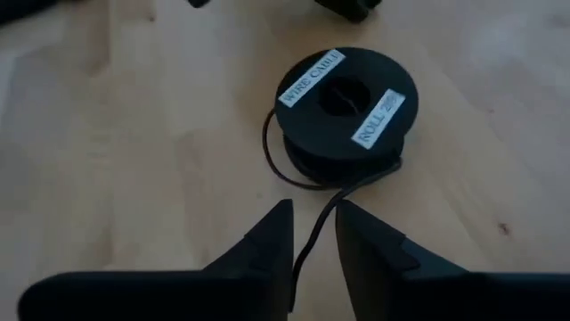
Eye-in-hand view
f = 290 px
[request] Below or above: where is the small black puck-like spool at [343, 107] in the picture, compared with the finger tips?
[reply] above
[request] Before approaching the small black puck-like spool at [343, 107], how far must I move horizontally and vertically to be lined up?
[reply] 1.6 centimeters right, then 3.1 centimeters up
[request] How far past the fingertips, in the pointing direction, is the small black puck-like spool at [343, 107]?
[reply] 4.3 centimeters
